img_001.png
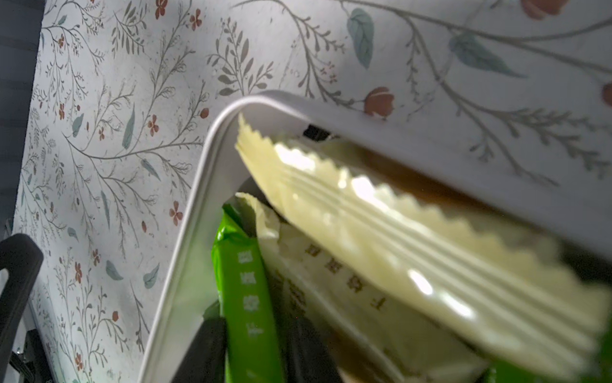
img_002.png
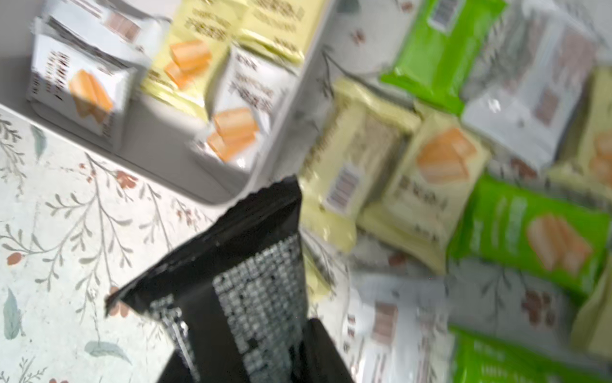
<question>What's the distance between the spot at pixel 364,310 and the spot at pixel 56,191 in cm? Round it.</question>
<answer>21 cm.</answer>
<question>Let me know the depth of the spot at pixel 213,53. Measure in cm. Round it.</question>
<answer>19 cm.</answer>
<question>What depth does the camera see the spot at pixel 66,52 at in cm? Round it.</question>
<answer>17 cm.</answer>
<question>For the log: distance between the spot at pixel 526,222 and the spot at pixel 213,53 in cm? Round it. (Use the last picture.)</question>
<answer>20 cm.</answer>
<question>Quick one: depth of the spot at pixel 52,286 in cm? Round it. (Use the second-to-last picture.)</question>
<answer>35 cm.</answer>
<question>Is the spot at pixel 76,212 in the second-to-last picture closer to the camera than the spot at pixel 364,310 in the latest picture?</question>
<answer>Nope.</answer>
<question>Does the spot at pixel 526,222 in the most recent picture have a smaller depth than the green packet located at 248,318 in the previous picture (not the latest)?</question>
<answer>Nope.</answer>
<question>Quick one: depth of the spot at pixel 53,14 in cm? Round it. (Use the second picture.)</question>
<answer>18 cm.</answer>
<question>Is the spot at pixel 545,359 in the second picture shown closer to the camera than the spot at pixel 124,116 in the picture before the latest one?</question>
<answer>Yep.</answer>
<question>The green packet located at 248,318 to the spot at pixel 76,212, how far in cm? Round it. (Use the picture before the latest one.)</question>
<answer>30 cm.</answer>
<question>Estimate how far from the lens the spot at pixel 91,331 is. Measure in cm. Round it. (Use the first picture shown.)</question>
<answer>29 cm.</answer>
